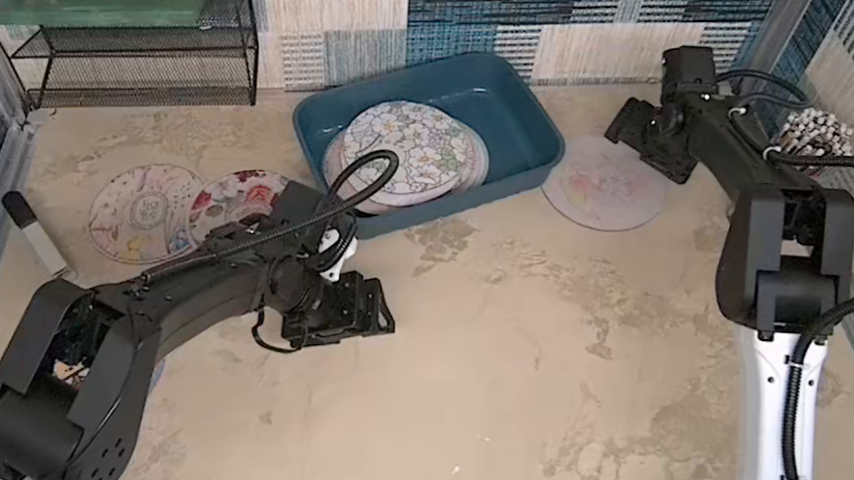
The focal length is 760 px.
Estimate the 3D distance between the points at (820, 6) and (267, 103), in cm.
82.6
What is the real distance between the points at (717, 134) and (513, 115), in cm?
39.9
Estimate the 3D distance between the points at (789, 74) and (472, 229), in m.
0.558
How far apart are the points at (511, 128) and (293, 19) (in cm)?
37.6
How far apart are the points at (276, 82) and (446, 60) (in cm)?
27.9
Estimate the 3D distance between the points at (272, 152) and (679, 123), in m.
0.571
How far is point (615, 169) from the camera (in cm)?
113.3
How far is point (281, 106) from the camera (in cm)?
123.2
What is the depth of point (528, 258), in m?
1.040
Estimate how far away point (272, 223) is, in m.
0.778
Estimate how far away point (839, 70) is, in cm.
104.6
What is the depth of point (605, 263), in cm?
103.5
